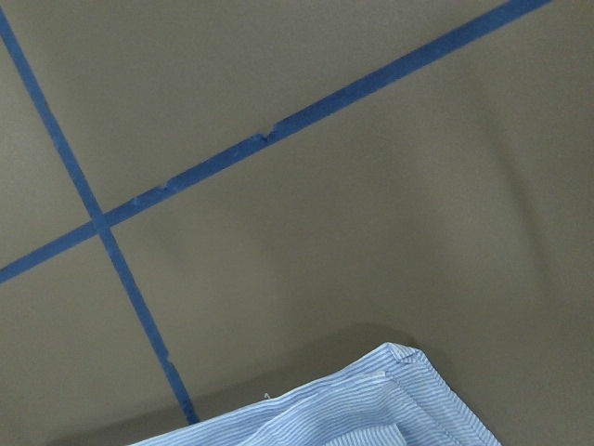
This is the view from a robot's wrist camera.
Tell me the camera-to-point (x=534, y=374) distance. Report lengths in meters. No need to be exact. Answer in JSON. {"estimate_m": 0.24}
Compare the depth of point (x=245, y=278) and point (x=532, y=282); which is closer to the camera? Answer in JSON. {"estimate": "point (x=532, y=282)"}
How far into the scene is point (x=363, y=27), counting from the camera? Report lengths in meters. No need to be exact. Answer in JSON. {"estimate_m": 0.23}
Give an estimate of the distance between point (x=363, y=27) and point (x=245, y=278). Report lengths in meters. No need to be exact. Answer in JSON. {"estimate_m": 0.16}
